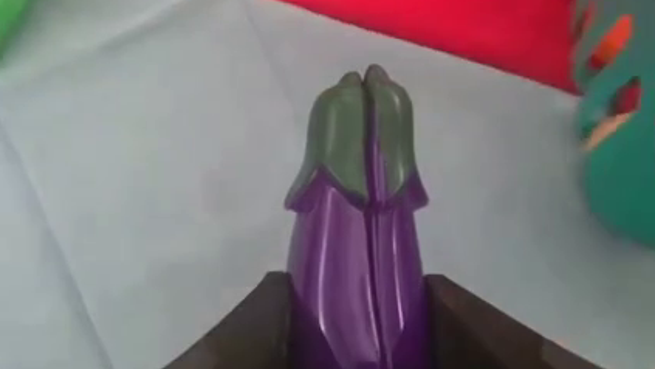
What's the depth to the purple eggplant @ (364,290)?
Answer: Approx. 90 millimeters
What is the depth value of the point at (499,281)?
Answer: Approx. 209 millimeters
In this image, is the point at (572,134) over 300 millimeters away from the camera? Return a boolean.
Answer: False
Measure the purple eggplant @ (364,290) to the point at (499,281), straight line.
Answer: Approx. 137 millimeters
